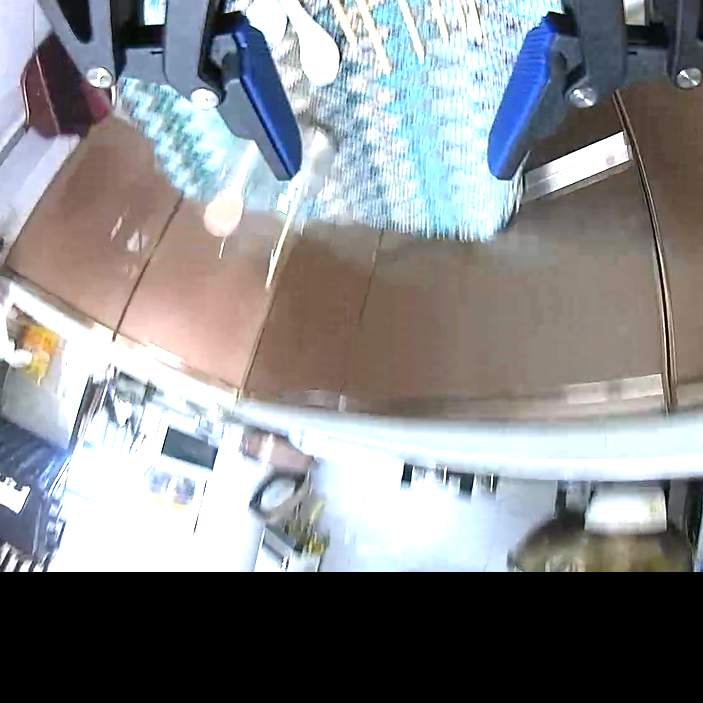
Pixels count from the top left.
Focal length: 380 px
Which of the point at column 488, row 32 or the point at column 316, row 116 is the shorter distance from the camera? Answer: Should be the point at column 488, row 32.
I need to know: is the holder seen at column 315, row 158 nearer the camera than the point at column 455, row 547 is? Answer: Yes.
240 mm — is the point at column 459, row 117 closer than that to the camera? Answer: No.
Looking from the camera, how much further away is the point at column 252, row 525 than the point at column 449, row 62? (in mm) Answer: Roughly 1215 mm.
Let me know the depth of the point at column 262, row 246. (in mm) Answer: The point at column 262, row 246 sits about 1348 mm away.
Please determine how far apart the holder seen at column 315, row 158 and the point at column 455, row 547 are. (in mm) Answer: The distance is about 1073 mm.
